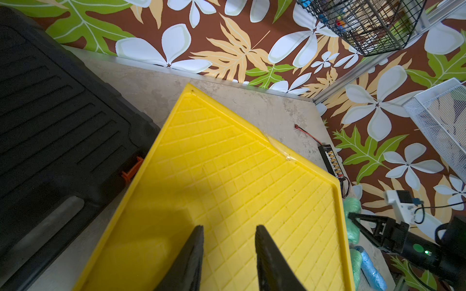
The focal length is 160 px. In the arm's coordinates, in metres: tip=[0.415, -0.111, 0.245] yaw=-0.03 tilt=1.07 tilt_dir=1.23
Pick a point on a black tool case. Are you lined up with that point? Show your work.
Black tool case: at (75, 135)
Where the gripper would land if lowered vertically: (224, 235)
Offset right in the image ~ -0.137 m
Offset up in the image ~ 0.104 m
Image right, in the arm's axes = (cos(yaw), sin(yaw)) = (cos(-0.03), sin(-0.03)) = (1.000, -0.030)
Image up, in the arm's axes = (-sin(yaw), cos(yaw)) = (0.030, 1.000)
Move = offset right * image right + offset up * image up = -0.137 * (1.000, -0.030) + 0.104 * (0.030, 1.000) = (-0.134, 0.108) m
Target = tip + move = (0.415, -0.111) + (-0.134, 0.108) = (0.281, -0.003) m
Length of the move = sqrt((-0.134)**2 + 0.108**2) = 0.172 m
Lined up (within 0.02 m)? 0.172 >= 0.02, so no
